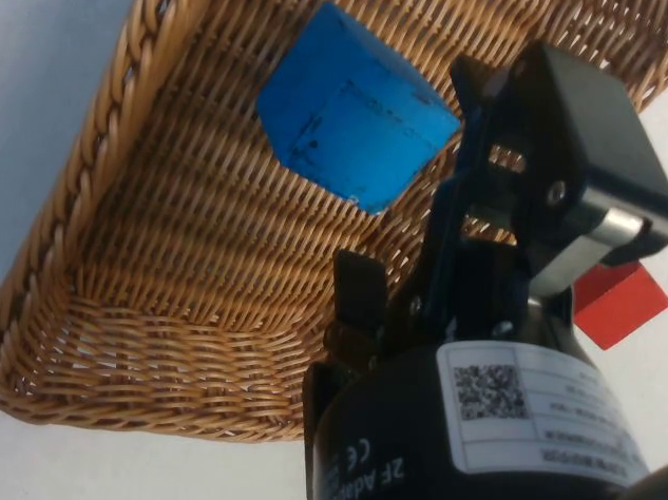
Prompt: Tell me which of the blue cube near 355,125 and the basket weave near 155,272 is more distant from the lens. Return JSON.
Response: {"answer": "basket weave"}

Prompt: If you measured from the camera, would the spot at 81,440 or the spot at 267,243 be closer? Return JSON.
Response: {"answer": "spot at 267,243"}

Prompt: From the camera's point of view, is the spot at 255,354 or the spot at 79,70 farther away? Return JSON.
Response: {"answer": "spot at 255,354"}

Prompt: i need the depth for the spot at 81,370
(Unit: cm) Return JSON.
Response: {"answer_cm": 29.4}

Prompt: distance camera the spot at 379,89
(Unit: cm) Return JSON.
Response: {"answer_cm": 22.2}

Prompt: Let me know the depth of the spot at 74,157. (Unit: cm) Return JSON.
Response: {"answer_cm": 21.4}

